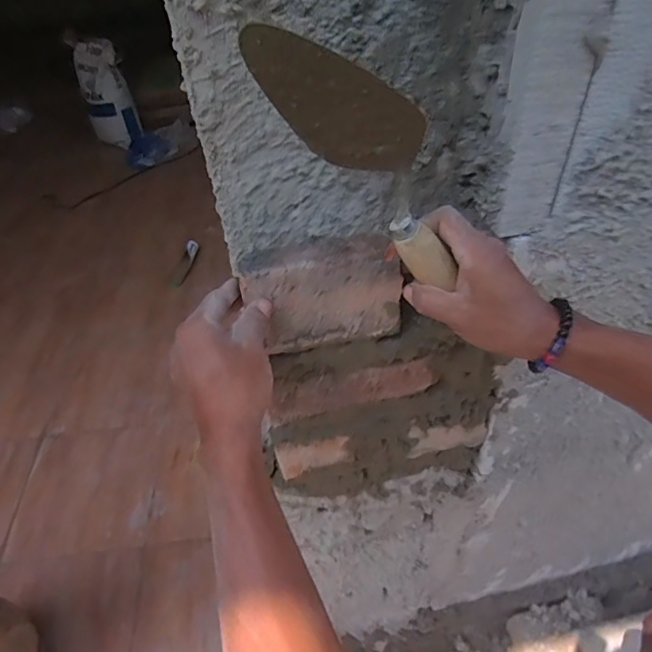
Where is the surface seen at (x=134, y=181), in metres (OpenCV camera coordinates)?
(-0.898, -0.676, 2.342)

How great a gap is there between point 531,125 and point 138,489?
1404mm

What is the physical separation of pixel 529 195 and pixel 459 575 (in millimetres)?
816

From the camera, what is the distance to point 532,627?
1.089 metres

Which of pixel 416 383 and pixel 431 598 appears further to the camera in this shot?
pixel 431 598

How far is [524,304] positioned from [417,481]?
395 mm

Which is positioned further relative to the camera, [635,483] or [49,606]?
[49,606]

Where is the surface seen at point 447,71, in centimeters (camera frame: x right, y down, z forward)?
(9.0, -18.8, 36.9)

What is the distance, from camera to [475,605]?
1.106m

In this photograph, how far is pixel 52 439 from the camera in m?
1.493

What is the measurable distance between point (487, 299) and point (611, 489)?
2.116 ft

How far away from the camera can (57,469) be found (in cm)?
139.7

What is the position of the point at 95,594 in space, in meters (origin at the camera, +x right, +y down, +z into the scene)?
(-0.558, 0.650, 1.208)

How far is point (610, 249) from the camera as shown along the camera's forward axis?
1.435 ft

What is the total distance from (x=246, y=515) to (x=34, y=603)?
116.9cm

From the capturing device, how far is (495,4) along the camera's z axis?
32.7 centimetres

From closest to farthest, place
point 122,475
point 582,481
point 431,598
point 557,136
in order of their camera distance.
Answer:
point 557,136 < point 582,481 < point 431,598 < point 122,475

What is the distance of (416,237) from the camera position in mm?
360

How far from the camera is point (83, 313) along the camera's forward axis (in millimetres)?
1963

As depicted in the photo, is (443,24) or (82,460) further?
(82,460)

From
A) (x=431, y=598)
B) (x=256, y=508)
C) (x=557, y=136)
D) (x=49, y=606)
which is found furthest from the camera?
(x=49, y=606)

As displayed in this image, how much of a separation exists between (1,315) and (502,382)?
191.5 cm

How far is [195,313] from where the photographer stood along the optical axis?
373mm
